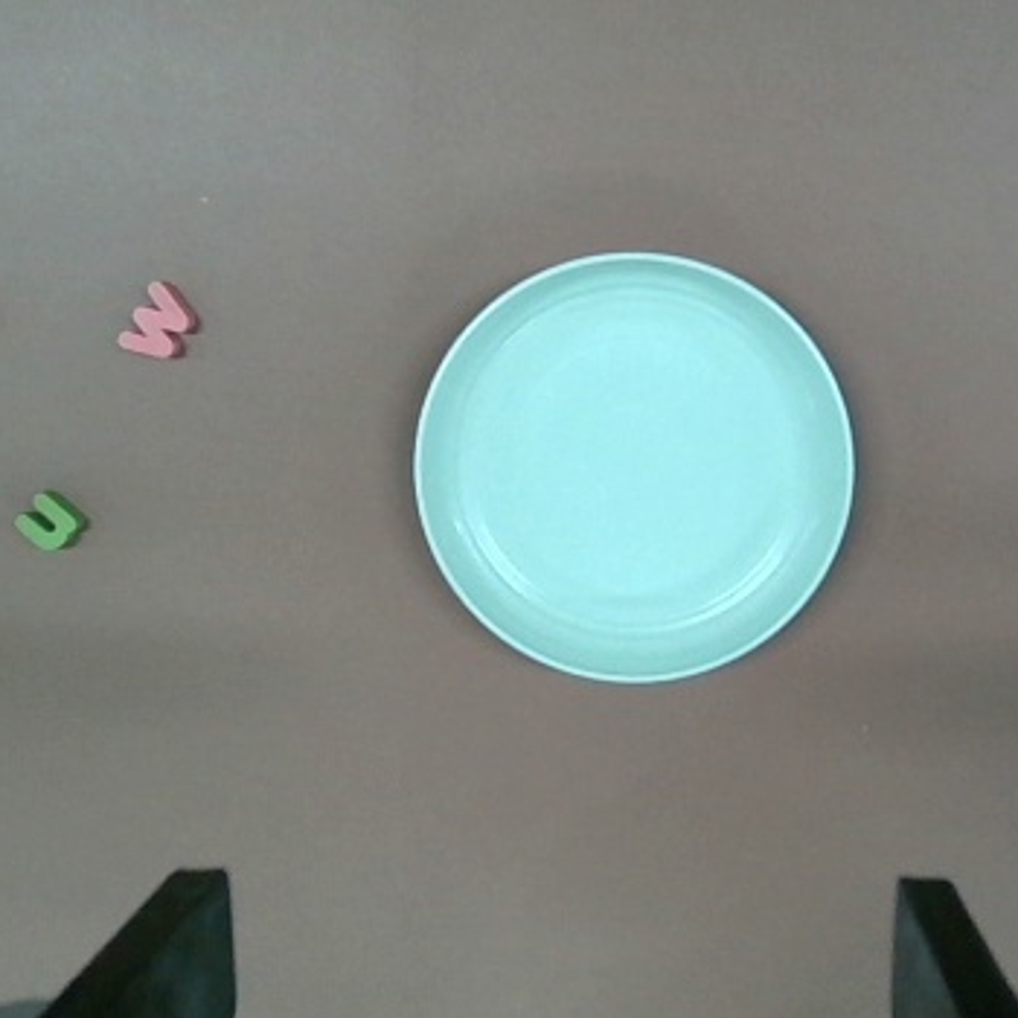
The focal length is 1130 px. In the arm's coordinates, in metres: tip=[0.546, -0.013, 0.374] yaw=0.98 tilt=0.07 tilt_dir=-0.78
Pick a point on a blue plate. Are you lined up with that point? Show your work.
Blue plate: at (635, 437)
Going straight down, the gripper lands at: (626, 472)
Error right in the image ≈ 0.004 m
Error up in the image ≈ 0.017 m
Image right, in the arm's axes = (cos(yaw), sin(yaw)) = (cos(0.98), sin(0.98)) = (0.557, 0.830)
Image up, in the arm's axes = (-sin(yaw), cos(yaw)) = (-0.830, 0.557)
Move = error right × image right + error up × image up = 0.004 × (0.557, 0.830) + 0.017 × (-0.830, 0.557) = (-0.012, 0.013) m
Goal = tip + move = (0.546, -0.013) + (-0.012, 0.013) = (0.534, 0.000) m
Length of the move = √((-0.012)² + 0.013²) = 0.018 m
Lined up (within 0.02 m)? 0.018 < 0.02, so yes
